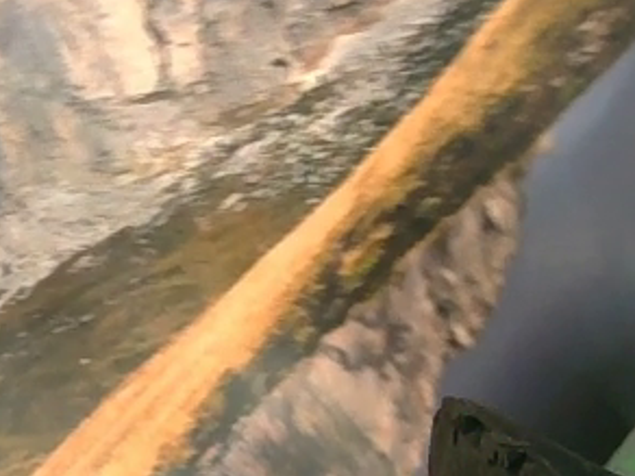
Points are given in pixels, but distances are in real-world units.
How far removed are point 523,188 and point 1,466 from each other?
0.16 meters

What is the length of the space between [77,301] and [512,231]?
0.13 metres

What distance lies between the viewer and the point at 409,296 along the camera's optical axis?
24.4 centimetres

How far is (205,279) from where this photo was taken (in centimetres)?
19.7

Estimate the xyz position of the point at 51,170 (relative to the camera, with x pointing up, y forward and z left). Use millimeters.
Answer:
(12, 165, 48)

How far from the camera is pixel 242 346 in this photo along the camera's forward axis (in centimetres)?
20.9

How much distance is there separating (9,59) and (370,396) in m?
0.13

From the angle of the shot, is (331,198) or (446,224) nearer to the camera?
(331,198)

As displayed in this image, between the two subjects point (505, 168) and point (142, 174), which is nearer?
point (142, 174)

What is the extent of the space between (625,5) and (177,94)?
0.488 feet

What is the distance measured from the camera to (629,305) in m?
0.32

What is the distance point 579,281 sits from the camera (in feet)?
0.97

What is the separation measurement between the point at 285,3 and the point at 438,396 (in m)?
0.12

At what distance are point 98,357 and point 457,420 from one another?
0.253ft

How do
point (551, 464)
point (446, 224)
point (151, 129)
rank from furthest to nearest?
point (446, 224), point (151, 129), point (551, 464)

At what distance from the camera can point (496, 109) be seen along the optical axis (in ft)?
0.82

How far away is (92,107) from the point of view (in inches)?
6.62

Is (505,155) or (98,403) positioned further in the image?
(505,155)

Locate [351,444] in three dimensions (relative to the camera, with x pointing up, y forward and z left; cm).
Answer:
(-5.3, 24.4, -0.8)

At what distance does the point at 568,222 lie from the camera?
28.4cm

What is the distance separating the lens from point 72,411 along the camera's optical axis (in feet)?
0.59

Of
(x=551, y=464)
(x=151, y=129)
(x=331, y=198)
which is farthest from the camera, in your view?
(x=331, y=198)

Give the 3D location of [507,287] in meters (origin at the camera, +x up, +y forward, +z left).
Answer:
(-0.014, 0.273, -0.052)
